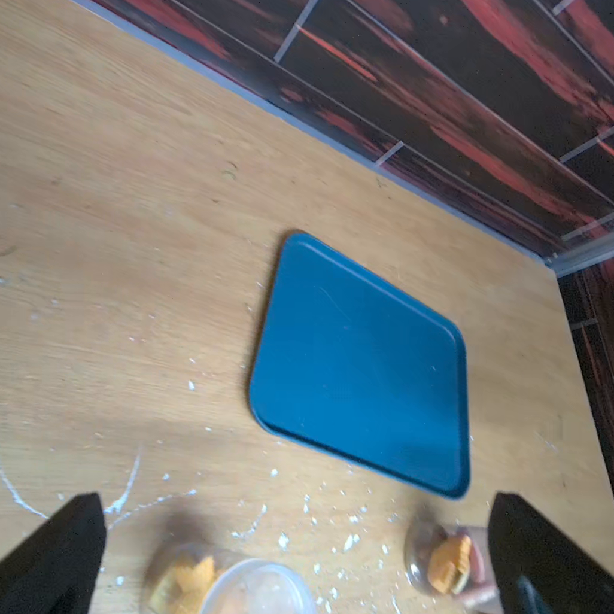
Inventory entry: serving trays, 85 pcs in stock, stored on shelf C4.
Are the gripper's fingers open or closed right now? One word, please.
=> open
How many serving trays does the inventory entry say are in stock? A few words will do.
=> 85 pcs
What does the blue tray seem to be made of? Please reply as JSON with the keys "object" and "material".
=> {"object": "blue tray", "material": "plastic"}
Distance from the jaw tips to the flat blue tray at (359, 365) along the approach axis? Roughly is fine.
=> 32 centimeters ahead.
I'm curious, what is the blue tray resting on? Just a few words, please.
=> a scuffed wooden surface
I'm aiming for the flat blue tray at (359, 365): left or right from here?
=> That's right.
